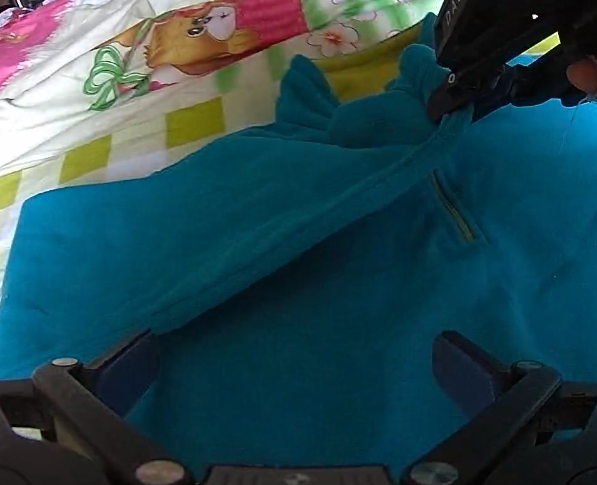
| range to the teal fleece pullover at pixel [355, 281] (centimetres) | 22.8 |
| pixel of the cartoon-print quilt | [10, 118] |
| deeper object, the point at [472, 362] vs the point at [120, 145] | point at [120, 145] |
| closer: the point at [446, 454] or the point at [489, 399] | point at [446, 454] |
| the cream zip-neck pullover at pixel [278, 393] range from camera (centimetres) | Not in view. |
